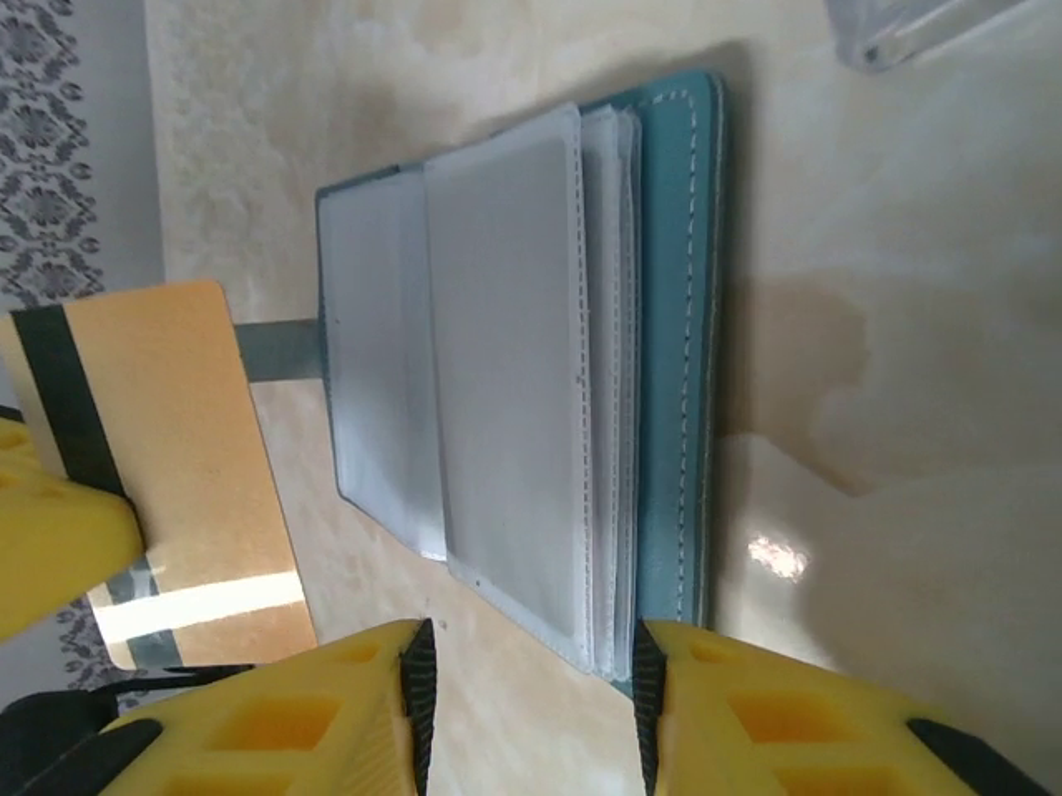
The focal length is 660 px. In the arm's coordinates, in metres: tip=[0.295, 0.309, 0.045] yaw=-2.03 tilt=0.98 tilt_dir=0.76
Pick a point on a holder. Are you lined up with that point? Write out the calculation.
Holder: at (548, 367)
Spot straight below the gripper: (644, 609)
Error right in the picture ≈ -0.020 m
Error up in the picture ≈ 0.038 m
Picture right, in the arm's axes = (cos(yaw), sin(yaw)) = (cos(-2.03), sin(-2.03)) = (-0.443, -0.896)
Picture up, in the arm's axes = (-sin(yaw), cos(yaw)) = (0.896, -0.443)
Move = error right × picture right + error up × picture up = -0.020 × (-0.443, -0.896) + 0.038 × (0.896, -0.443) = (0.043, 0.001) m
New position = tip + move = (0.295, 0.309) + (0.043, 0.001) = (0.338, 0.310) m
Length of the move = √(0.043² + 0.001²) = 0.043 m
Lined up (within 0.02 m)? 0.043 ≥ 0.02, so no
